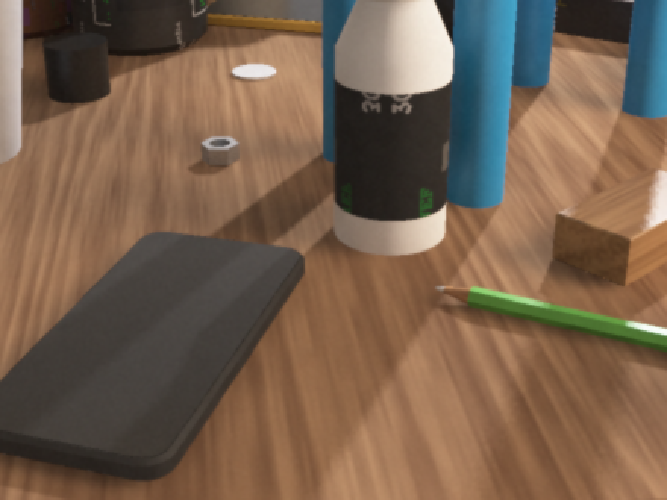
Which lies at a shorter distance from the camera: the phone @ [140, 358] or the cylinder @ [76, 67]?
(A) the cylinder (B) the phone
(B)
From this vantage point, how far off is pixel [172, 150]?
(A) 0.39 m (B) 0.57 m (C) 0.19 m (D) 0.27 m
(B)
Depth-wise, which is further back, pixel [12, 370] or pixel [457, 181]?
(A) pixel [457, 181] (B) pixel [12, 370]
(A)
